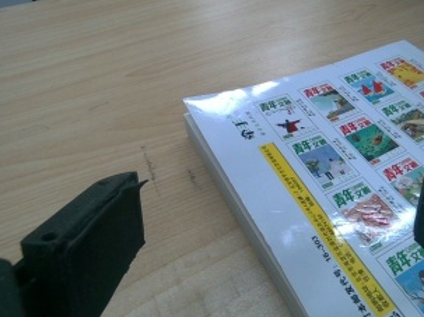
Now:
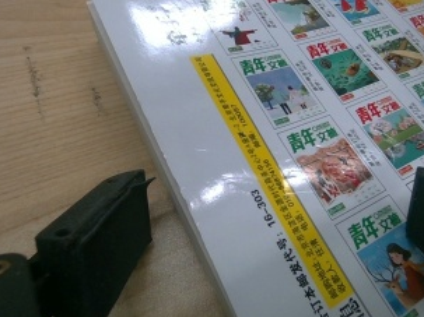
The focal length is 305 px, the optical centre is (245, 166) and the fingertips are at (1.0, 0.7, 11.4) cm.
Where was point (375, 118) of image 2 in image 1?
[399, 176]
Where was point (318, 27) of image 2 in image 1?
[346, 110]
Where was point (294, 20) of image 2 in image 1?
[328, 107]
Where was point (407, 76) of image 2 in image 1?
[422, 139]
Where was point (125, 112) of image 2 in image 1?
[212, 186]
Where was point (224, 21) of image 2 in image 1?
[277, 116]
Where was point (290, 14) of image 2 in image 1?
[324, 104]
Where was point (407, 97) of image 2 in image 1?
out of view
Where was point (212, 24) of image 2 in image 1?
[269, 120]
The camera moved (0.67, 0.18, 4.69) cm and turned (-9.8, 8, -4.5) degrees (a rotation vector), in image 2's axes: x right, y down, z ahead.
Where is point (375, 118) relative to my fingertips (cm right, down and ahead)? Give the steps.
Match in image 1: (399, 176)
Lens distortion: small
Corrected for the turn = (399, 176) rotated by (9.8, -8, 4.5) degrees = (350, 134)
Disparity in x = 350 - 375 = -25 px
Pixels from centre = 350 - 245 = 105 px
Depth = (focal length * move right - pixels from centre * move ahead) / disparity = (305 * 0.67 - 105 * 4.69) / (-25) = (204.35 - 492.45) / (-25) = -288.1 / (-25) = 11.5 cm
Right of the camera = (x - centre x) * depth / focal length = (375 - 245) * 11.5 / 305 = 4.9 cm
Down from the camera = (y - centre y) * depth / focal length = (118 - 166) * 11.5 / 305 = -1.8 cm
From the fingertips = (right, down, depth) - fingertips = (4.9, -1.8, 11.5) - (1.0, 0.7, 11.4) = (3.9, -2.5, 0.1) cm
Between the fingers? no
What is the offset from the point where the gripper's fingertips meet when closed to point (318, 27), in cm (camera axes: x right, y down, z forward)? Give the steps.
Match in image 1: (346, 110)
Lens distortion: small
Corrected for the turn = (346, 110) rotated by (9.8, -8, 4.5) degrees = (310, 64)
Disparity in y = 64 - 27 = 37 px
Pixels from centre = 64 - 166 = -102 px
Depth = (focal length * move down - pixels from centre * move ahead) / disparity = (305 * 0.18 - (-102) * 4.69) / 37 = (54.9 - (-478.38)) / 37 = 533.28 / 37 = 14.4 cm
Right of the camera = (x - centre x) * depth / focal length = (318 - 245) * 14.4 / 305 = 3.4 cm
Down from the camera = (y - centre y) * depth / focal length = (27 - 166) * 14.4 / 305 = -6.6 cm
From the fingertips = (right, down, depth) - fingertips = (3.4, -6.6, 14.4) - (1.0, 0.7, 11.4) = (2.4, -7.3, 3.0) cm
Between the fingers? no
